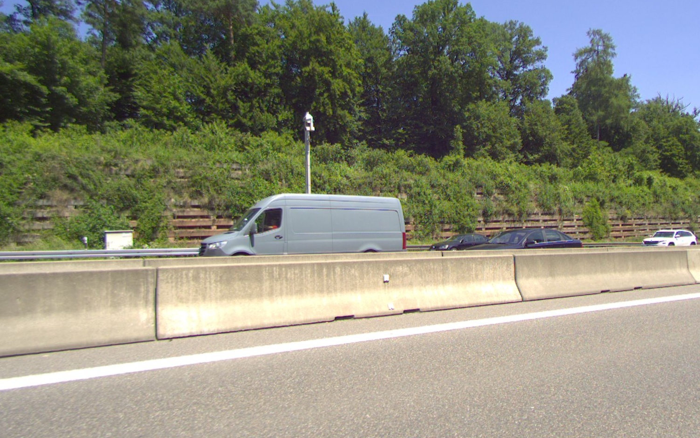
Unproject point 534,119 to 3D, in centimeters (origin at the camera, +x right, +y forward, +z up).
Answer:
(2813, 6785, 1451)

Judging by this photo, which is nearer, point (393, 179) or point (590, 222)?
point (393, 179)

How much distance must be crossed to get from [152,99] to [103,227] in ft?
78.2

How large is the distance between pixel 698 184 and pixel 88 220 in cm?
6666

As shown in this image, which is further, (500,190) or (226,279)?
(500,190)

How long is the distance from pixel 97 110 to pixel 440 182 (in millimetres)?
32094

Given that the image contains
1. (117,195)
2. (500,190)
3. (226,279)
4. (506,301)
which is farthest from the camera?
(500,190)

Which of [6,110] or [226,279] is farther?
[6,110]

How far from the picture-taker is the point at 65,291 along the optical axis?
5280 mm

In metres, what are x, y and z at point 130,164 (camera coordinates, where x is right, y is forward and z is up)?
(-12.51, 27.12, 3.00)

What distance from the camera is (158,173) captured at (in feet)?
91.6

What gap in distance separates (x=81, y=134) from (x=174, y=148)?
4814 mm

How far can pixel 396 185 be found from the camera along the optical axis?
35.1m

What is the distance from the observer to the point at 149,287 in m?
5.72

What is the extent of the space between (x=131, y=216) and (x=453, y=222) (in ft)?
74.4

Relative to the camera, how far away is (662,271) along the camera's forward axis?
1045cm

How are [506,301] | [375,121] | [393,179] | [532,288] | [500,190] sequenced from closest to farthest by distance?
[506,301]
[532,288]
[393,179]
[500,190]
[375,121]

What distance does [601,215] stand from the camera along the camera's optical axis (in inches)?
1772

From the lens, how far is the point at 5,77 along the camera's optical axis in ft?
127

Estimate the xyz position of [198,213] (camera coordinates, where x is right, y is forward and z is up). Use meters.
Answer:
(-9.06, 28.28, 0.32)

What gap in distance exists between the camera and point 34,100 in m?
41.9

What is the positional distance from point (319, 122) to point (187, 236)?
26.2m

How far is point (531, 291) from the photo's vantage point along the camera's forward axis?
328 inches
